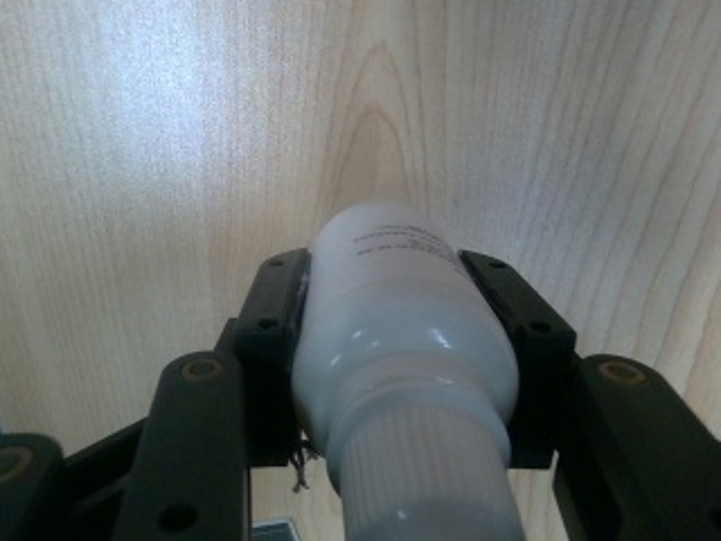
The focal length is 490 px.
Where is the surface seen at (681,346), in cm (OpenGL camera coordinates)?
(10.6, -2.5, -16.8)

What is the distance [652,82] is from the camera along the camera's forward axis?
12.9 centimetres

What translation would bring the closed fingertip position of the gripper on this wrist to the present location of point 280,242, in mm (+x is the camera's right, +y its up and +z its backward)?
(-25, 17, -28)

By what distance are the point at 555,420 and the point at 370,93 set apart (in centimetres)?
8.7

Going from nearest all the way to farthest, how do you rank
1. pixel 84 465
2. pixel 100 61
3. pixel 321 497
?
pixel 84 465 < pixel 100 61 < pixel 321 497

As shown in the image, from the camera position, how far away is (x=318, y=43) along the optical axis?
11.9 centimetres

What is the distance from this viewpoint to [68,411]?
0.16 metres

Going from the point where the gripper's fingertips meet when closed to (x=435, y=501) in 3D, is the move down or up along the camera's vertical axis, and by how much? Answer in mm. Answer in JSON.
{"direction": "down", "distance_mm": 17}

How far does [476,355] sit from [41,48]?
123 millimetres

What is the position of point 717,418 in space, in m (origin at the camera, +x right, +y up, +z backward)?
(0.129, -0.053, -0.183)

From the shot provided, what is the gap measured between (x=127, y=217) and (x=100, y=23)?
0.161 ft

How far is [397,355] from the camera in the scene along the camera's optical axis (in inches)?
2.79

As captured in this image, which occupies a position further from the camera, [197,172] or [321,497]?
[321,497]

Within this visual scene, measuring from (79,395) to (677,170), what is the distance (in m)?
0.20

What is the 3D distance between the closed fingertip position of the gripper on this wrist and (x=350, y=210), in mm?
29

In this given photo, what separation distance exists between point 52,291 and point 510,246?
0.14 m

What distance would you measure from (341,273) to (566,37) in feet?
0.29

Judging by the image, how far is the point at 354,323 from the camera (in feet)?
0.24

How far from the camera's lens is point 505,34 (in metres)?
0.12

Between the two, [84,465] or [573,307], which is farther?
[573,307]

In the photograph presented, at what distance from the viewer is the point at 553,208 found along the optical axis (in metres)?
0.14

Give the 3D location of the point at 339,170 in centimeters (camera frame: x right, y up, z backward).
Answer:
(-0.6, 2.7, -13.3)

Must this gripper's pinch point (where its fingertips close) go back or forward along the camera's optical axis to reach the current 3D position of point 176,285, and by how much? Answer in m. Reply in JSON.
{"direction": "forward", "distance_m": 0.031}

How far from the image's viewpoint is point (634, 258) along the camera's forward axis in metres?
0.15

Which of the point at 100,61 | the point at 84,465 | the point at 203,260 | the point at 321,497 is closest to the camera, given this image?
the point at 84,465

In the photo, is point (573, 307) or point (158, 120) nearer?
point (158, 120)

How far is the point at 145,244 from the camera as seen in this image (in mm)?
138
